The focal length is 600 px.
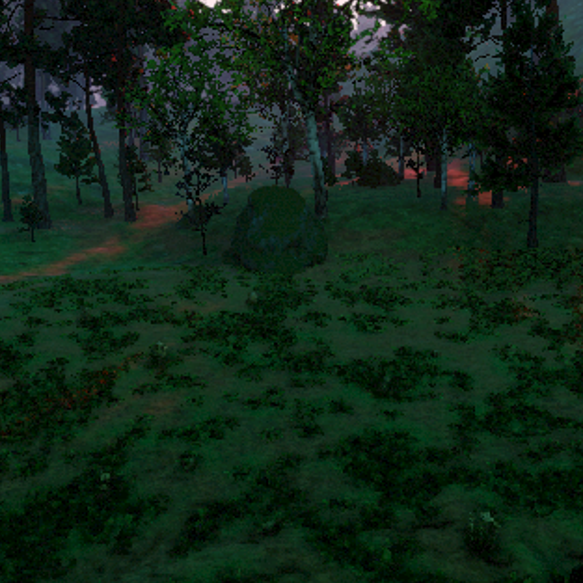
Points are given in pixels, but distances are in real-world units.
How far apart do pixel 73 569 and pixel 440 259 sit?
2935cm

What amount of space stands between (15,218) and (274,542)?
48.9m

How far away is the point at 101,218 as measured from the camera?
55320mm

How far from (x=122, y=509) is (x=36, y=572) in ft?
8.12

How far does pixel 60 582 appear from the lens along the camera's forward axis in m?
12.5

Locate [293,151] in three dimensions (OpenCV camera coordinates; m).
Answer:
(0.17, -17.14, 71.13)

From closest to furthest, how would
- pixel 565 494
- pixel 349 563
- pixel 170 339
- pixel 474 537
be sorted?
pixel 349 563
pixel 474 537
pixel 565 494
pixel 170 339

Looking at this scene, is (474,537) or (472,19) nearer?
(474,537)

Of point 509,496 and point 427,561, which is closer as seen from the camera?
point 427,561

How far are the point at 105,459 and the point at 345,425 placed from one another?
7283 millimetres

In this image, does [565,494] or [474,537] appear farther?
[565,494]

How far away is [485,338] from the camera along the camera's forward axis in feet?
85.8

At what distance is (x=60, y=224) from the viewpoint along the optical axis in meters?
53.1

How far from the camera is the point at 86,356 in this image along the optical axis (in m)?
24.4

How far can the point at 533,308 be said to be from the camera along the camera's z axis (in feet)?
95.2

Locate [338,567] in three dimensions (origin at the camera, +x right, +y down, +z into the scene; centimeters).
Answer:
(85, 510, 1163)

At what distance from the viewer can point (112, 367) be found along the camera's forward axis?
2312 centimetres

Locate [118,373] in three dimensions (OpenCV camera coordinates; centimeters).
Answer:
(-656, 301, 2266)

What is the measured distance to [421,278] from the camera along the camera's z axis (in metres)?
35.0

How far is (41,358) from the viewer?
24251 mm

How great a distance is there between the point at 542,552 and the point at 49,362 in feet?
60.8

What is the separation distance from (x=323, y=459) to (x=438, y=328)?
40.3 feet

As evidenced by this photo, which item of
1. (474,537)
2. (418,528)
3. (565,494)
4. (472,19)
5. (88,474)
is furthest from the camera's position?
(472,19)
